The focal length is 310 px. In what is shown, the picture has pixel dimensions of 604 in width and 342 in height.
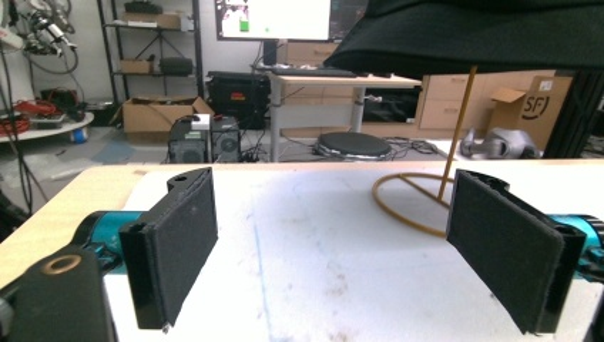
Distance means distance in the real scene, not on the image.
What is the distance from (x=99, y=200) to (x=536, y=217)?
411mm

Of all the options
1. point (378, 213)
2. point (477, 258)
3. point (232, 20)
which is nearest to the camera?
point (477, 258)

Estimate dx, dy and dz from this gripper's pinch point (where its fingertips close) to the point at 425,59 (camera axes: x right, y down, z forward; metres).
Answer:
(0.072, -0.082, 0.091)

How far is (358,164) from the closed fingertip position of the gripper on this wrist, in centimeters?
36.9

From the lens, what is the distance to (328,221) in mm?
318

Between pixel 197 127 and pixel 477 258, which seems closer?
pixel 477 258

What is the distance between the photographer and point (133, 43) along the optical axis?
9.276 feet

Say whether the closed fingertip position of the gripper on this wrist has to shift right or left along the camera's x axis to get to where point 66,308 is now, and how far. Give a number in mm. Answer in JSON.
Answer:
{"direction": "left", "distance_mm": 46}

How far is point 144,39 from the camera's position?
2828 millimetres

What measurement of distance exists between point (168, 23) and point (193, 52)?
34.1 cm

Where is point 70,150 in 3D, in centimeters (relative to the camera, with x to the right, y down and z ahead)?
(-162.4, -14.6, 215.0)

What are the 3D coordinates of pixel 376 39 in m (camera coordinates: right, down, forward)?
(0.058, -0.102, 0.238)

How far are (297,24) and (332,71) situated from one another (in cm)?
31.8

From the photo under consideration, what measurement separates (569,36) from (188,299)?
0.307m

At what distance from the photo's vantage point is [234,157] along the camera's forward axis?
1708mm

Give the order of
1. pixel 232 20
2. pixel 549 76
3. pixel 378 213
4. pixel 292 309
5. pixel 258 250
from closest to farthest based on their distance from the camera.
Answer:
1. pixel 292 309
2. pixel 258 250
3. pixel 378 213
4. pixel 232 20
5. pixel 549 76

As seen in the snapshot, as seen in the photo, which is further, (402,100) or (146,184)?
(402,100)

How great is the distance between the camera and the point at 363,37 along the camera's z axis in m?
0.254

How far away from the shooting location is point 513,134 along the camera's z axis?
2.313 meters

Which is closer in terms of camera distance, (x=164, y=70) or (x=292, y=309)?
(x=292, y=309)

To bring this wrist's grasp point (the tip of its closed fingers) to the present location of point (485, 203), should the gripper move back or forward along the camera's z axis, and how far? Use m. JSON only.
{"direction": "back", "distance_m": 0.028}

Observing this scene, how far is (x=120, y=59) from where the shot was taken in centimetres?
280.2

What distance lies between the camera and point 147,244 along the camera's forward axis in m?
0.064

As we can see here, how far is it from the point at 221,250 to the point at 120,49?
322.1 cm

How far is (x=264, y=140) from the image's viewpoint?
2557 millimetres

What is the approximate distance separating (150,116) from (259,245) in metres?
2.365

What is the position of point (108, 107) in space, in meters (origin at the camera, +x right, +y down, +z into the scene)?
(-1.669, -0.549, 2.654)
